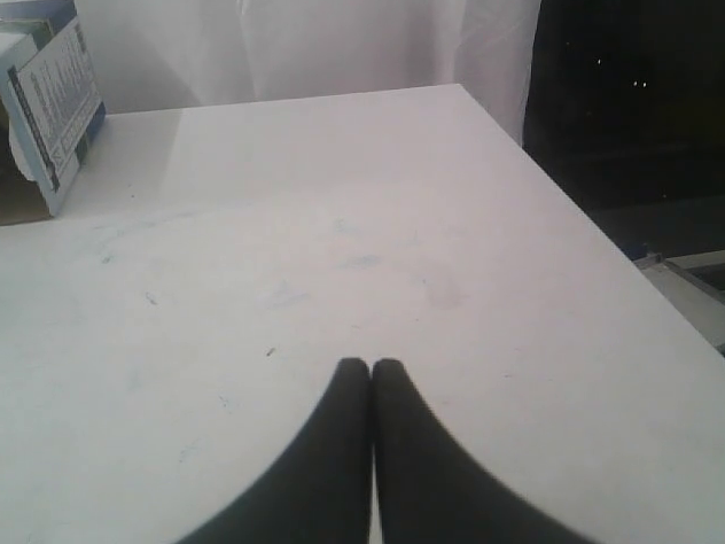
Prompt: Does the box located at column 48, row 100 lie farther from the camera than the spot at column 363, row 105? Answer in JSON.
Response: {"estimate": false}

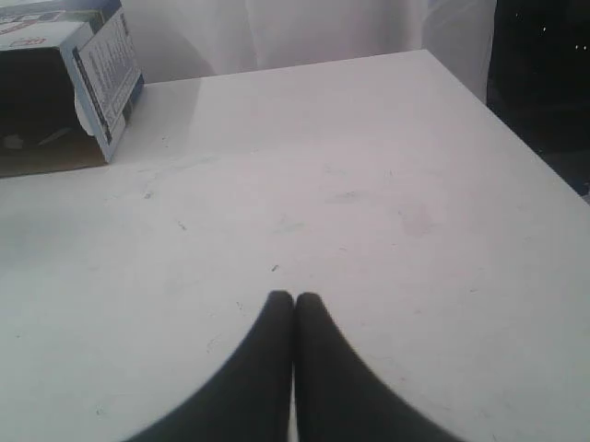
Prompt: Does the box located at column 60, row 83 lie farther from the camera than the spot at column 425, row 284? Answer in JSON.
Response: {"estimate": true}

